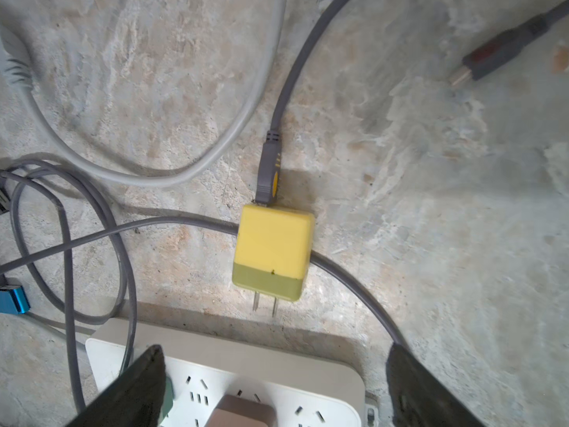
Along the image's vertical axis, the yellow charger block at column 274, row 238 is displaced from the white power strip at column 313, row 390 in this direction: up.
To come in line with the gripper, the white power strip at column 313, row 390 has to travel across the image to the left.
